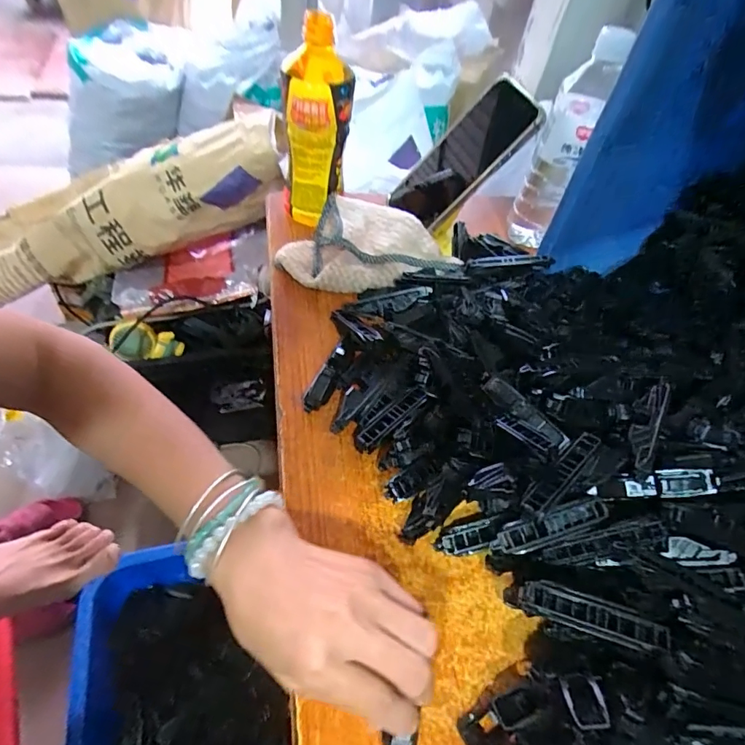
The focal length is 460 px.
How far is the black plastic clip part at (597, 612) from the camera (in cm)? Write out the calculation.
Endpoints: (507, 589), (671, 644)
Real span ≈ 9.8 cm
Span in the image = √((671 − 507)² + (644 − 589)²) = 173 px
Depth = focal length × real span / span in the image = 460 × 9.8 / 173 = 26.1 cm
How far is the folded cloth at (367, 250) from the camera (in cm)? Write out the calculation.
Endpoints: (274, 257), (460, 263)
Real span ≈ 19.1 cm
Span in the image = √((460 − 274)² + (263 − 257)²) = 186 px
Depth = focal length × real span / span in the image = 460 × 19.1 / 186 = 47.2 cm
